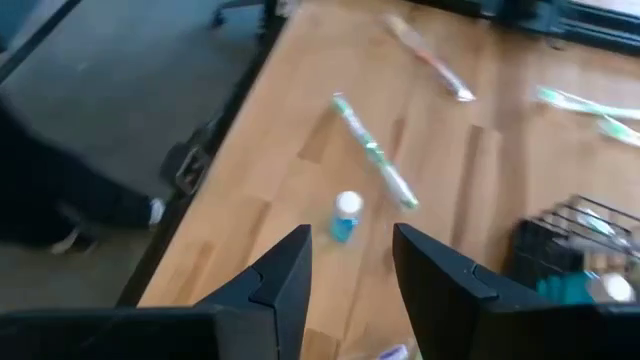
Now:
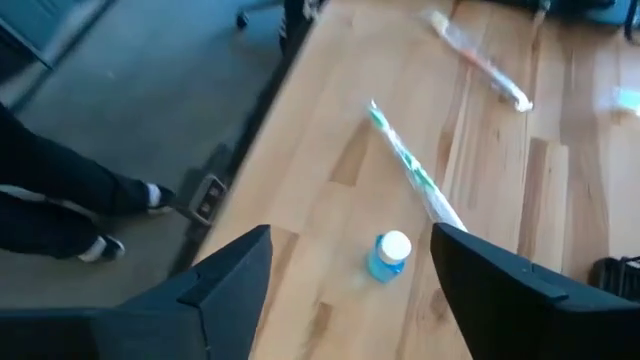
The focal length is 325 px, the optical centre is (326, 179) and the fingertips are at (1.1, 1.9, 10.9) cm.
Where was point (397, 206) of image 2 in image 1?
[356, 178]
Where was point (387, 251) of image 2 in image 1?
[342, 206]
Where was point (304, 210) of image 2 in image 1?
[276, 182]
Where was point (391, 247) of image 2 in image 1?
[344, 201]
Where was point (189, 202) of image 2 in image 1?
[175, 174]
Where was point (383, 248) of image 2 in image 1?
[340, 205]
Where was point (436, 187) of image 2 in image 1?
[390, 164]
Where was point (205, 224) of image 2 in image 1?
[188, 194]
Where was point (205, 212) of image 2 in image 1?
[188, 183]
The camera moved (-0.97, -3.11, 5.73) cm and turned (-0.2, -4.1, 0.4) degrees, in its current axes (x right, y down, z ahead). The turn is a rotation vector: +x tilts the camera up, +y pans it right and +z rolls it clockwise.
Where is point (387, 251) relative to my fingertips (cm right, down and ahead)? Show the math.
In image 1: (342, 206)
Lens distortion: small
Corrected for the turn = (342, 206) rotated by (0.2, 4.1, -0.4) degrees = (366, 205)
Parallax in y = 205 − 251 = -46 px
Pixels from centre = 205 − 179 = 26 px
Depth = (focal length × move down − pixels from centre × move ahead) ÷ parallax = (325 × (-3.11) − 26 × 5.73) ÷ (-46) = (-1010.75 − 148.98) ÷ (-46) = -1159.73 ÷ (-46) = 25.2 cm
Right of the camera = (x − centre x) × depth ÷ focal length = (387 − 326) × 25.2 ÷ 325 = 4.7 cm
Down from the camera = (y − centre y) × depth ÷ focal length = (251 − 179) × 25.2 ÷ 325 = 5.6 cm
From the fingertips = (right, down, depth) − fingertips = (4.7, 5.6, 25.2) − (1.1, 1.9, 10.9) = (3.6, 3.7, 14.3) cm
Between the fingers? no
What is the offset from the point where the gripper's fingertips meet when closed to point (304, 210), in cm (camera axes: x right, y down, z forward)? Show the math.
In image 1: (276, 182)
Lens distortion: small
Corrected for the turn = (276, 182) rotated by (0.2, 4.1, -0.4) degrees = (300, 181)
Parallax in y = 181 − 210 = -29 px
Pixels from centre = 181 − 179 = 2 px
Depth = (focal length × move down − pixels from centre × move ahead) ÷ parallax = (325 × (-3.11) − 2 × 5.73) ÷ (-29) = (-1010.75 − 11.46) ÷ (-29) = -1022.21 ÷ (-29) = 35.2 cm
Right of the camera = (x − centre x) × depth ÷ focal length = (304 − 326) × 35.2 ÷ 325 = -2.4 cm
Down from the camera = (y − centre y) × depth ÷ focal length = (210 − 179) × 35.2 ÷ 325 = 3.4 cm
From the fingertips = (right, down, depth) − fingertips = (-2.4, 3.4, 35.2) − (1.1, 1.9, 10.9) = (-3.5, 1.5, 24.3) cm
Between the fingers? no
